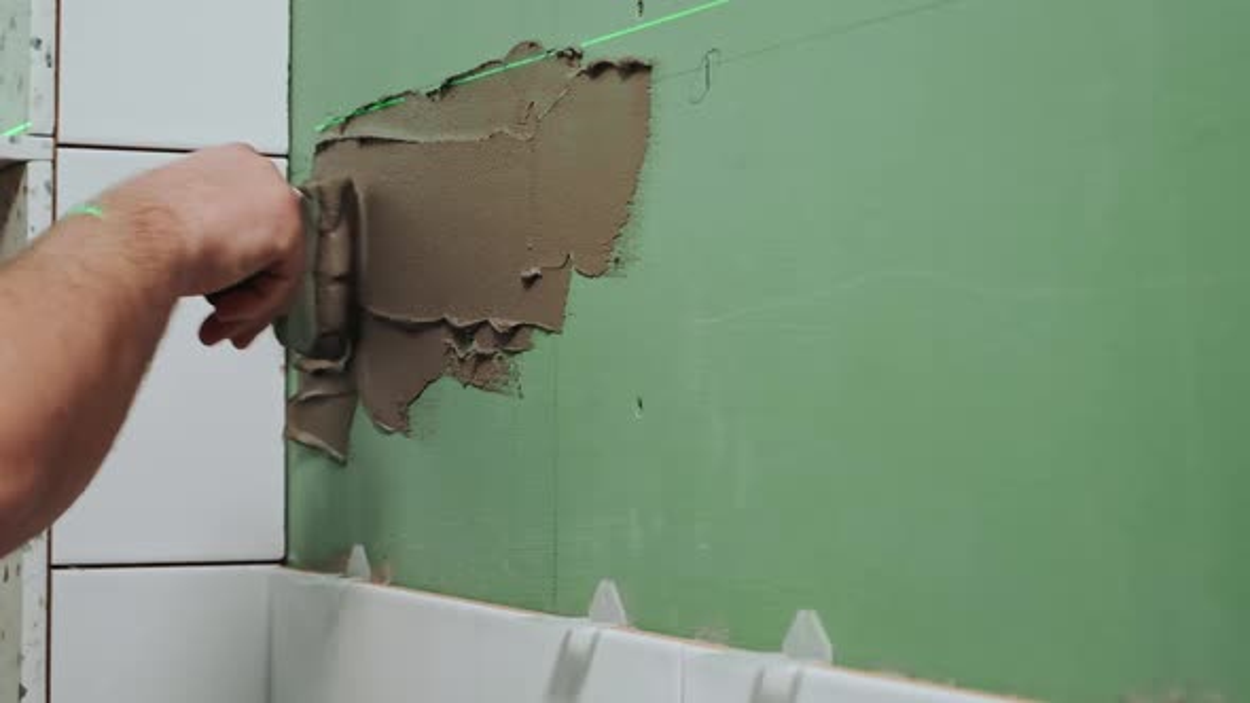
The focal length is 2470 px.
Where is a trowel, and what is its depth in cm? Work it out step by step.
Pixel: (325, 276)
Endpoints: (316, 358), (333, 183)
Apparent span = sqrt((333 - 316)**2 + (358 - 183)**2) = 176 px
Real span ~ 12.0 cm
Depth = focal length * real span / apparent span = 2470 * 12.0 / 176 = 168.4 cm
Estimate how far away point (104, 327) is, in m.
1.295
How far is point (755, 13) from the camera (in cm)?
134.1
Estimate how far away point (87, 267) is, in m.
1.311
